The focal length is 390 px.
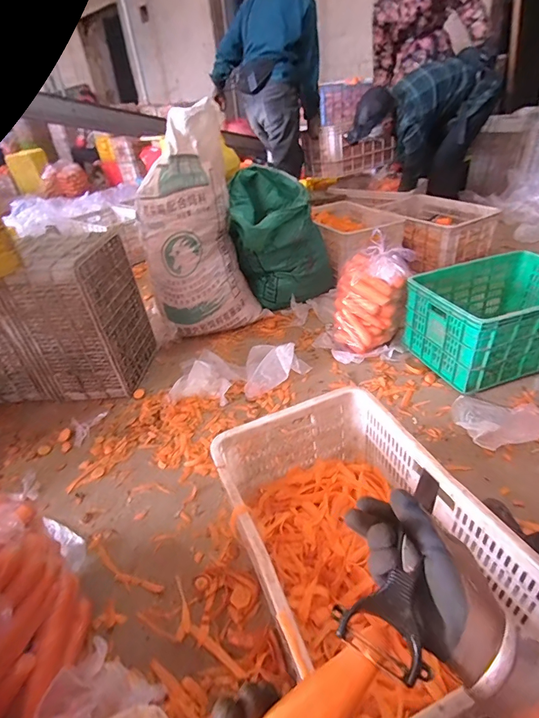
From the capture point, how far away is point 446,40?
7.112 ft

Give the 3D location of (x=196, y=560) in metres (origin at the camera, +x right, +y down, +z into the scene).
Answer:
(-0.162, 0.447, 0.857)

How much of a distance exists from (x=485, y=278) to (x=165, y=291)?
3.823ft

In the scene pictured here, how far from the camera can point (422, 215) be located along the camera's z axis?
6.413 feet

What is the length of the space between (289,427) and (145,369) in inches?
31.12

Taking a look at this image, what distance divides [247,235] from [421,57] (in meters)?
1.702

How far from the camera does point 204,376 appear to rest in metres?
1.292

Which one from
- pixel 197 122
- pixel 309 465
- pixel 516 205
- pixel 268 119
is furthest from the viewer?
pixel 516 205

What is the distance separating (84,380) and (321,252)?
106.7cm

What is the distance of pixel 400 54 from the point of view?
2.170 metres

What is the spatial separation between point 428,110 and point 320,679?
224.5 centimetres

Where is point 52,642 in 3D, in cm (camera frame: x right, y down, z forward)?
(-36.3, 47.5, 64.9)

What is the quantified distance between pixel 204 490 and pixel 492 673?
0.810 meters

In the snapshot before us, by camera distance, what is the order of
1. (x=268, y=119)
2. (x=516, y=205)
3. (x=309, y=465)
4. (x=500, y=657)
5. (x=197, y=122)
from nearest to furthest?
(x=500, y=657)
(x=309, y=465)
(x=197, y=122)
(x=268, y=119)
(x=516, y=205)

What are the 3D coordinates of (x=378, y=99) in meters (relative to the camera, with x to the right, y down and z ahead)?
(0.502, -1.199, 1.787)

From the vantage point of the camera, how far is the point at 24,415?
129.7cm

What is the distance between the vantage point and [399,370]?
4.236ft

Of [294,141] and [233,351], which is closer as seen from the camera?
[233,351]

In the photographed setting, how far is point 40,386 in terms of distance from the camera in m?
1.305

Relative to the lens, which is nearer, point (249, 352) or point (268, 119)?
point (249, 352)

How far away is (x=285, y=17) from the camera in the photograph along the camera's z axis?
1783 millimetres

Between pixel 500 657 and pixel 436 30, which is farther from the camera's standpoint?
pixel 436 30

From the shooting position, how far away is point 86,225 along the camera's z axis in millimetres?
2317
